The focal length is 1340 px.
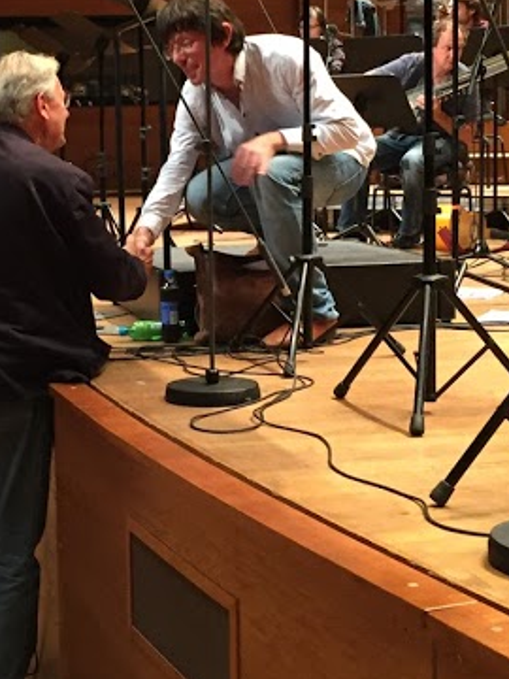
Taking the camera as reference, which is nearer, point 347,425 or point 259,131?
point 347,425

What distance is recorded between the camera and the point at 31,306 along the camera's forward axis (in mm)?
2835

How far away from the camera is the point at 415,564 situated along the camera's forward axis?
63.9 inches

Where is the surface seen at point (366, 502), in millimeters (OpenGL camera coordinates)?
(160, -235, -1995)

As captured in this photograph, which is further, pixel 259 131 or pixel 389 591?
pixel 259 131

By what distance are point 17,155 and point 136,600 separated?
995mm

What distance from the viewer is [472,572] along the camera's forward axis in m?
1.65

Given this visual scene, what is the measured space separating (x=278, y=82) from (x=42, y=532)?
1395 mm

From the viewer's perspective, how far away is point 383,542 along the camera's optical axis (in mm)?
1770

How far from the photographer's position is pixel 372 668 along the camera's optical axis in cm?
153

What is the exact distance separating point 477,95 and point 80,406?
3.82 metres

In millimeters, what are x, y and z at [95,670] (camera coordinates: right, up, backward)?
(-312, -643, -2641)

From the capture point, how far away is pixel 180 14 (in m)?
3.35

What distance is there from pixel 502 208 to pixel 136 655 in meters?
5.41

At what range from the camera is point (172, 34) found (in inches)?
135

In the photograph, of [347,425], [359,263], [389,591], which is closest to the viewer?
[389,591]

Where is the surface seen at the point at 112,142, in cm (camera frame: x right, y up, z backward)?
(-132, 184, -1235)

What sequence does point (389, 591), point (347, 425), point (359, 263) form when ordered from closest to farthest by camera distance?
1. point (389, 591)
2. point (347, 425)
3. point (359, 263)

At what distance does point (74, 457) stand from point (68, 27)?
10.7ft

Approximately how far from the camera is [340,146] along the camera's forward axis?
349 centimetres

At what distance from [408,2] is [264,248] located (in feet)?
21.3

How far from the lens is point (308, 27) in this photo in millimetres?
2964
